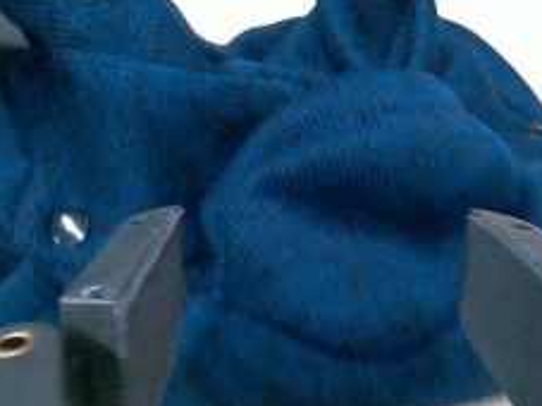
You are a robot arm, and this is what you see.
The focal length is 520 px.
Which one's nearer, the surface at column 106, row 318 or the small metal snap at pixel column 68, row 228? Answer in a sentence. Comparing how far the surface at column 106, row 318 and the small metal snap at pixel column 68, row 228 are from the camera, the nearer is the surface at column 106, row 318.
